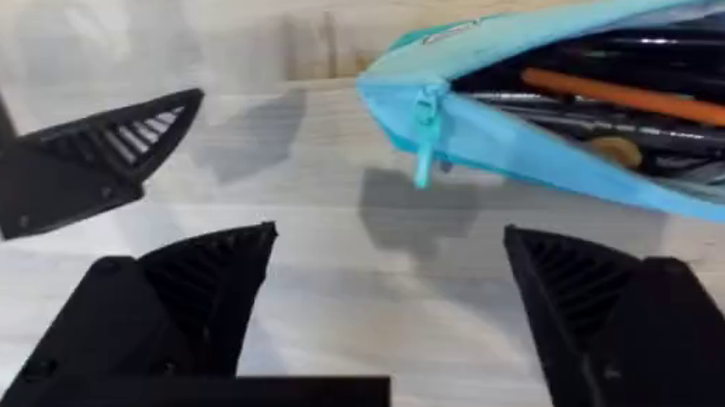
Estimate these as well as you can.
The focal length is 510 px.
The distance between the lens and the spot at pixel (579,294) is 0.13 m.
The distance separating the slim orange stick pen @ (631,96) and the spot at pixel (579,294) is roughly 0.18 m.
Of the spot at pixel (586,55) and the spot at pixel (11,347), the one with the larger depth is the spot at pixel (11,347).
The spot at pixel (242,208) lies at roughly 0.40 m from the camera.
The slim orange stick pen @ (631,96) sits 0.26 m from the camera.
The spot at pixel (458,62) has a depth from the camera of 0.24 m.
